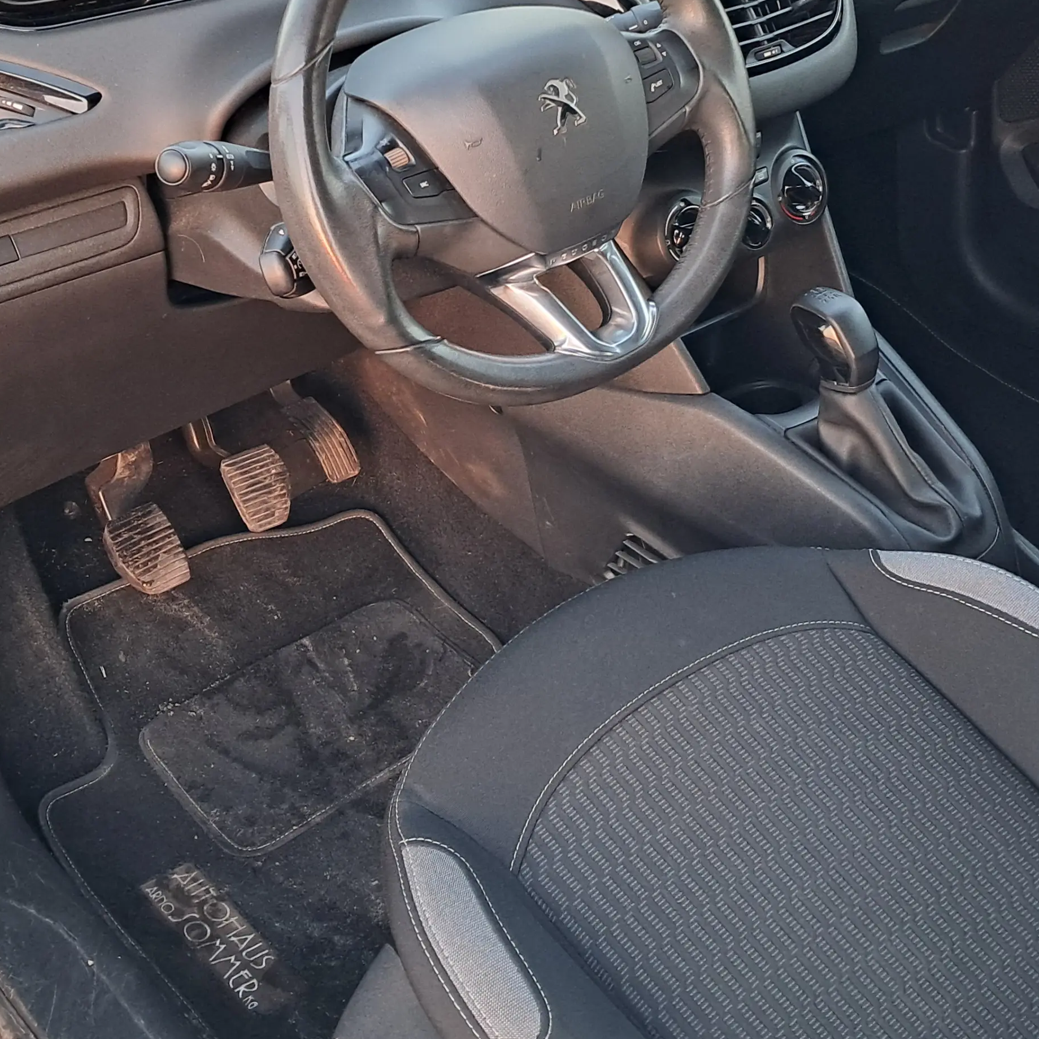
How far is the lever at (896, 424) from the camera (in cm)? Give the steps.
Opposite edges: (796, 300), (1001, 562)
Actual span ≈ 26.8 cm
Apparent span = √((1001 - 796)² + (562 - 300)²) = 333 px
Focal length ≈ 1690 px
Depth = focal length · actual span / apparent span = 1690 · 26.8 / 333 = 136.0 cm
